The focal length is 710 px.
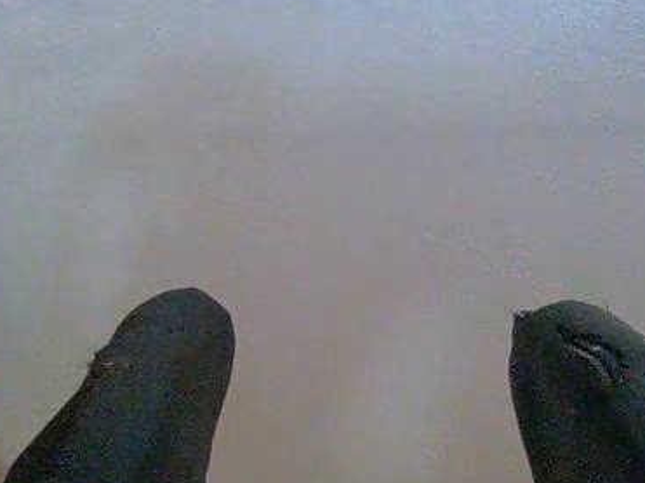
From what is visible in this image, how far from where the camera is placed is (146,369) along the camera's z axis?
0.08 metres

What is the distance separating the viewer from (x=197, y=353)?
84mm

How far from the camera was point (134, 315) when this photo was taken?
0.09 meters

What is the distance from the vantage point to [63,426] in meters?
0.07

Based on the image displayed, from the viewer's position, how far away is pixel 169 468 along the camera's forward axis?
69mm

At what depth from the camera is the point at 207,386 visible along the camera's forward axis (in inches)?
3.41

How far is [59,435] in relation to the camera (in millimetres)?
68

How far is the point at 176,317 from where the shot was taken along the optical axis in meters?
0.09

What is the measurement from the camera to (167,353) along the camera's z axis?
80 mm
